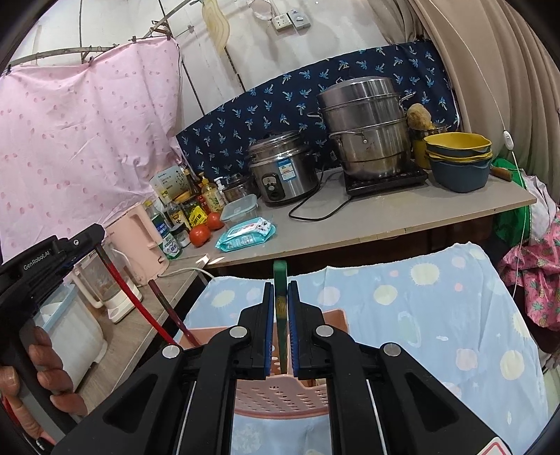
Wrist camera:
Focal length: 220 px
Say whether the blue patterned cloth at (438, 316) is located less than 13 cm from the camera that shot this.
1: Yes
2: No
-> 2
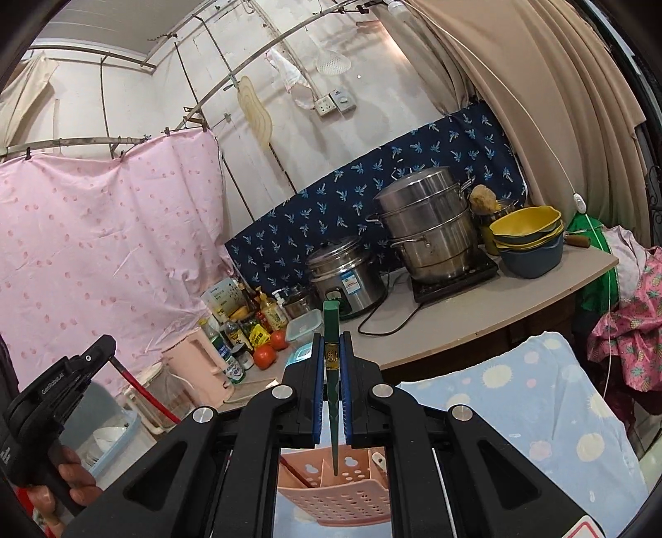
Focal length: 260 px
Say whether the counter at (476, 311) is located less than 30 cm from the camera that shot this.
1: Yes
2: No
-> 2
